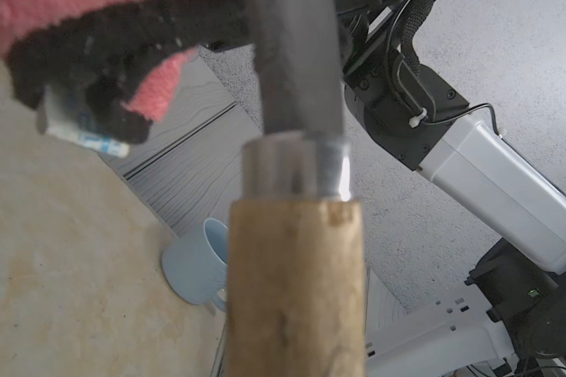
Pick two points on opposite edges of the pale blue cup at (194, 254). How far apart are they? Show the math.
Real size ≈ 10.6 cm
Edges: (193, 303), (195, 228)
Apparent size = √((195 - 193)² + (303 - 228)²) = 75 px
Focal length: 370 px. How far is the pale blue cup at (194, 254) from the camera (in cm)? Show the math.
Depth = focal length × real size / apparent size = 370 × 10.6 / 75 = 52.3 cm
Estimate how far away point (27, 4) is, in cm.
6.0
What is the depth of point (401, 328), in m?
0.400
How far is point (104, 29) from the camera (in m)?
0.064
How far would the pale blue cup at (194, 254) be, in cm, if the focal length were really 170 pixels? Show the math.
Depth = focal length × real size / apparent size = 170 × 10.6 / 75 = 24.0 cm
